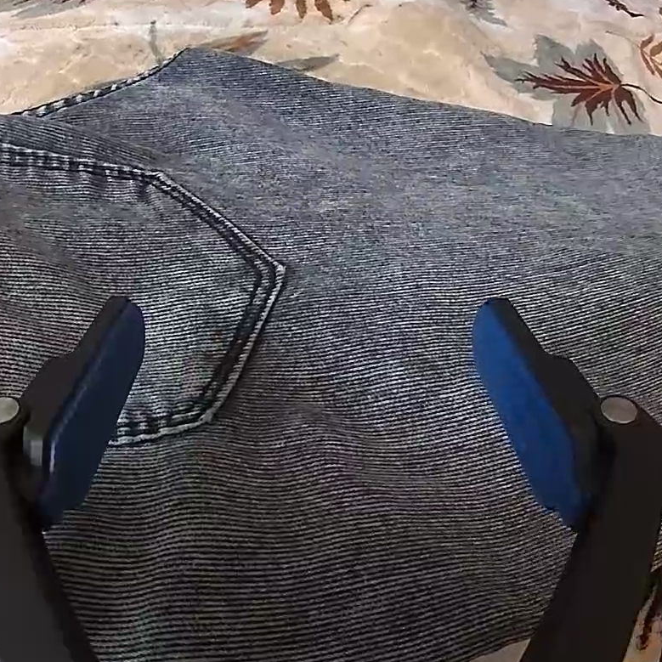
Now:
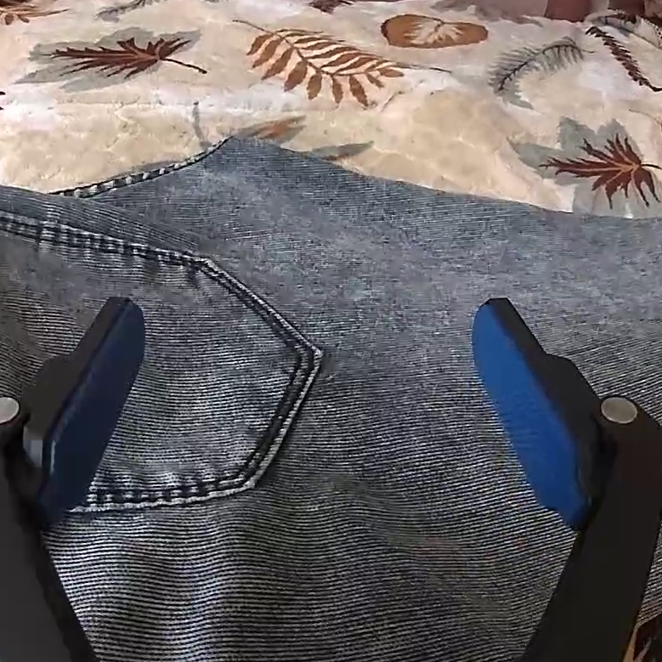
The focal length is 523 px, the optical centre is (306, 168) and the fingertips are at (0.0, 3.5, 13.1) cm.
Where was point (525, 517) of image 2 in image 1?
[517, 451]
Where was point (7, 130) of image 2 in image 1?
out of view
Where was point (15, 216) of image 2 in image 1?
out of view
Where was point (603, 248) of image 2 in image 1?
[586, 162]
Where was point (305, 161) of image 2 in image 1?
[265, 69]
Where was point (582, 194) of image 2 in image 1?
[561, 109]
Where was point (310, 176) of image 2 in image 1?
[271, 84]
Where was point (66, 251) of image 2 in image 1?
[8, 170]
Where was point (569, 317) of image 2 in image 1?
[555, 231]
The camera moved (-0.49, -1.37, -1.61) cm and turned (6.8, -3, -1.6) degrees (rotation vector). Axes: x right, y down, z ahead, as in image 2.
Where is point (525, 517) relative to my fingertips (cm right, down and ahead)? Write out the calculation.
Match in image 1: (517, 451)
Lens distortion: too large to triangulate
Estimated depth ≈ 12.1 cm
Right of the camera ≈ 6.6 cm
Down from the camera ≈ 10.5 cm
Offset = (right, down, depth) - fingertips = (6.6, 10.5, 12.1) - (0.0, 3.5, 13.1) = (6.6, 7.0, -1.0) cm
Between the fingers? no
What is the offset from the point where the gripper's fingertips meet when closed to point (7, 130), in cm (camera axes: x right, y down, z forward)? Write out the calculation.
Match in image 1: out of view, so can't triangulate
Estimated depth ≈ 28.9 cm
Right of the camera ≈ -18.8 cm
Down from the camera ≈ -2.4 cm
Offset = (right, down, depth) - fingertips = (-18.8, -2.4, 28.9) - (0.0, 3.5, 13.1) = (-18.8, -5.9, 15.8) cm
Between the fingers? no
